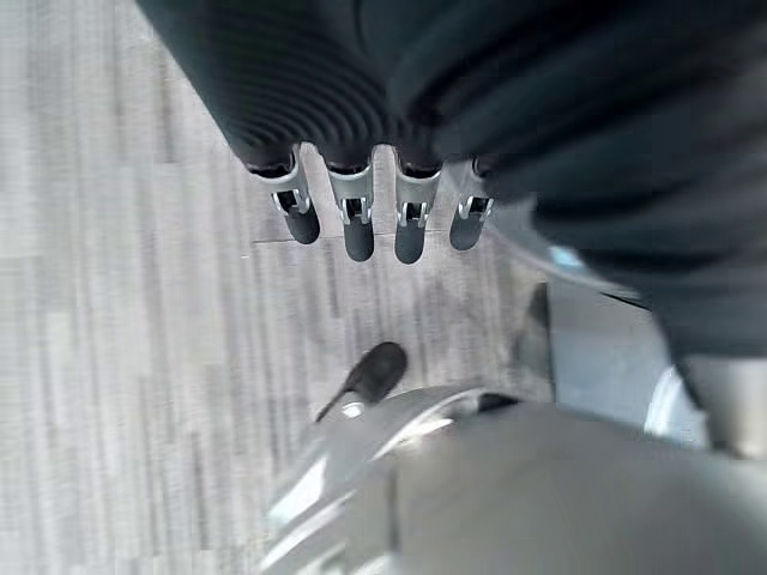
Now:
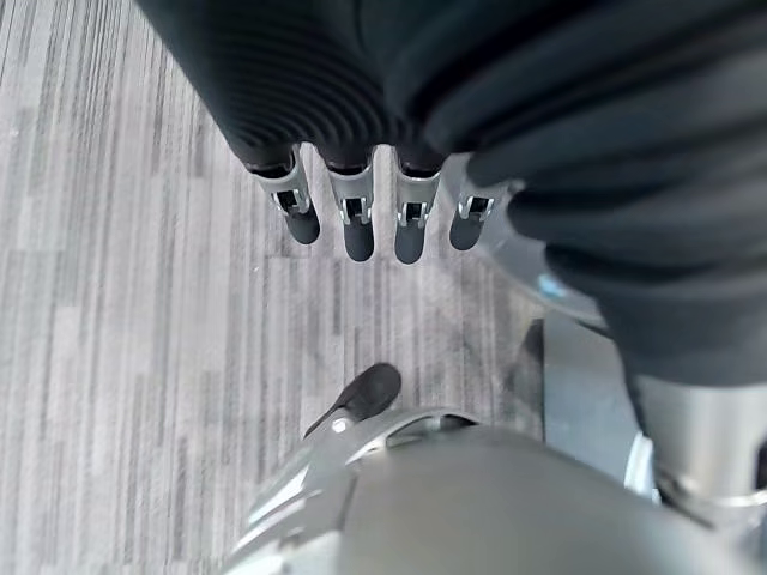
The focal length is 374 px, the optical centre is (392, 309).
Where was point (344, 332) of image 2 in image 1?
[344, 314]
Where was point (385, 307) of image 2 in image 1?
[383, 284]
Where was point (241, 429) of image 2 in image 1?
[251, 419]
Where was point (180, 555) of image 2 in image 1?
[206, 543]
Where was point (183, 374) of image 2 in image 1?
[185, 371]
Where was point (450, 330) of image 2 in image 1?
[451, 302]
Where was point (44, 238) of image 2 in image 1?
[20, 245]
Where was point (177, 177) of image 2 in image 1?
[148, 166]
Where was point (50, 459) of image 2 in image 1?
[65, 466]
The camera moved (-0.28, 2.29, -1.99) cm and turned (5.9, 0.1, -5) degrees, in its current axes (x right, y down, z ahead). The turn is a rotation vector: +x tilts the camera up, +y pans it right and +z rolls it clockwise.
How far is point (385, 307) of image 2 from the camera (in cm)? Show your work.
In image 1: (383, 284)
Lens distortion: small
With the camera's turn undone = (383, 284) rotated by (-5.9, -0.1, 5) degrees = (383, 322)
Disparity in y = 322 - 307 = 15 px
Pixels from centre = 322 - 309 = 13 px
Depth = (focal length * move down - pixels from centre * move ahead) / disparity = (374 * 2.29 - 13 * (-1.99)) / 15 = (856.46 - (-25.87)) / 15 = 882.33 / 15 = 58.8 cm
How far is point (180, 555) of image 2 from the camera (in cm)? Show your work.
In image 1: (206, 543)
Lens distortion: small
With the camera's turn undone = (206, 543) rotated by (-5.9, -0.1, 5) degrees = (169, 582)
Disparity in y = 582 - 555 = 27 px
Pixels from centre = 582 - 309 = 273 px
Depth = (focal length * move down - pixels from centre * move ahead) / disparity = (374 * 2.29 - 273 * (-1.99)) / 27 = (856.46 - (-543.27)) / 27 = 1399.73 / 27 = 51.8 cm
